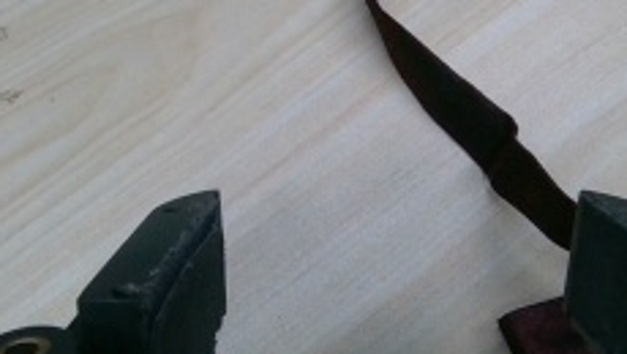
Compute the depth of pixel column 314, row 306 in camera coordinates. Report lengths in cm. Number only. 13.8
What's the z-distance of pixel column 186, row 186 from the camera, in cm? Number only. 15.8
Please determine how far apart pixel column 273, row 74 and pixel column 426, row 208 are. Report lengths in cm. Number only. 6.0
